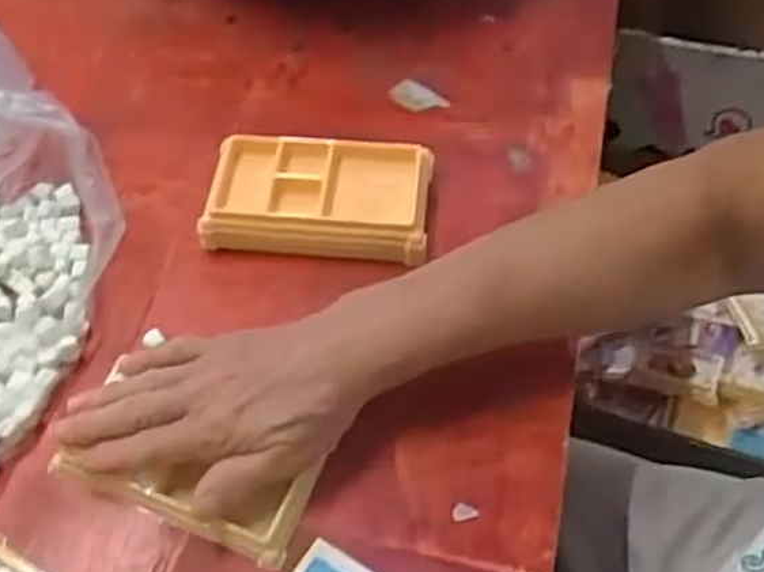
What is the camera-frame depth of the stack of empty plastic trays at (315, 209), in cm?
54.9
